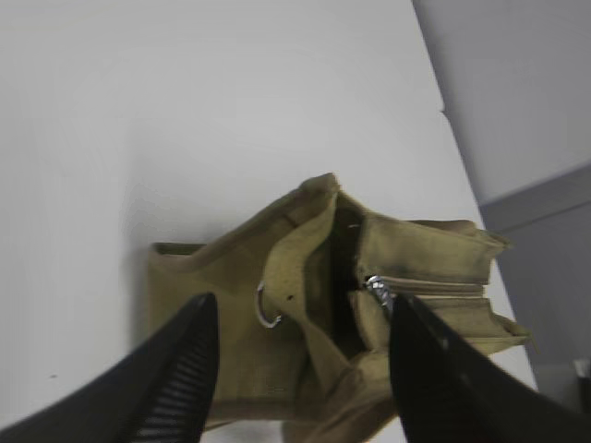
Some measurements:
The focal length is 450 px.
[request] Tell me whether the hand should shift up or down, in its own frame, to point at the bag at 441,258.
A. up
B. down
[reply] B
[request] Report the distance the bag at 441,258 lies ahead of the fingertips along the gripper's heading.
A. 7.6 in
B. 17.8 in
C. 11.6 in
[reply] A
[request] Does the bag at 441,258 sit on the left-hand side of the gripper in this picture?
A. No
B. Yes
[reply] A
